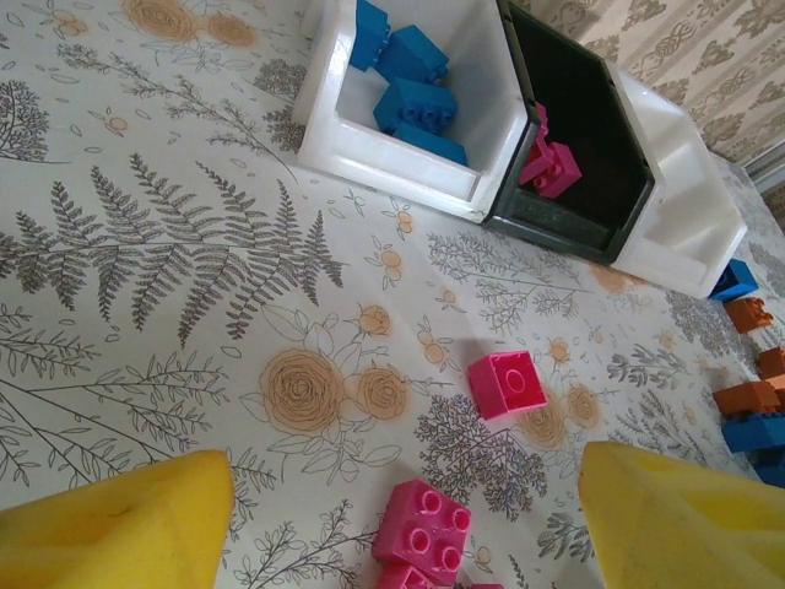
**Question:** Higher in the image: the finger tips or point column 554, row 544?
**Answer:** the finger tips

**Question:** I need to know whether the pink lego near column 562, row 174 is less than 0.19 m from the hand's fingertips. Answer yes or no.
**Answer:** no

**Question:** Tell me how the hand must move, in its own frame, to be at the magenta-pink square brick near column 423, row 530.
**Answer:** right by 0.009 m, down by 0.096 m and forward by 0.061 m

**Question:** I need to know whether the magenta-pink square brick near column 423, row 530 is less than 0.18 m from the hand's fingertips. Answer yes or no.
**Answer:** yes

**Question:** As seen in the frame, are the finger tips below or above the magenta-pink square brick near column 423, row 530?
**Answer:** above

